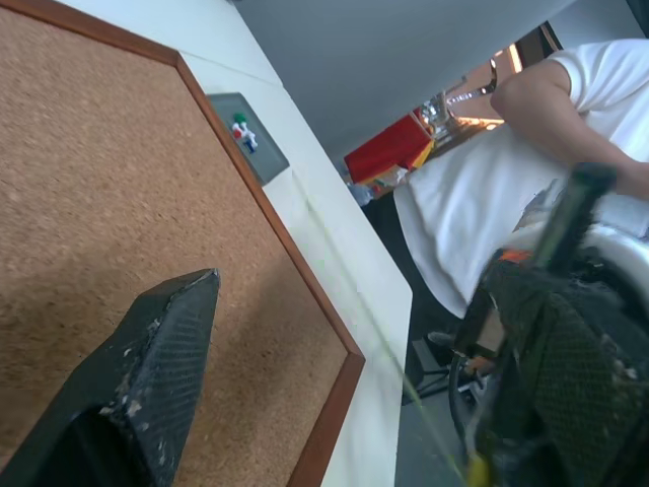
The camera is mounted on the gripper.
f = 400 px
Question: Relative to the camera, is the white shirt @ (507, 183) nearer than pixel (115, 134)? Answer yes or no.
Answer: no

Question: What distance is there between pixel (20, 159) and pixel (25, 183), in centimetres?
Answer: 1.1 centimetres

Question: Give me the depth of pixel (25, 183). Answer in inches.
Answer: 5.8 inches

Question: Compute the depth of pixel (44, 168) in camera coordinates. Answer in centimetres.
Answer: 15.7 centimetres

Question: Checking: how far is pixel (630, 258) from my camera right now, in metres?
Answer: 0.120 metres

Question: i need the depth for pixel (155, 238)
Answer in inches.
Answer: 7.5 inches

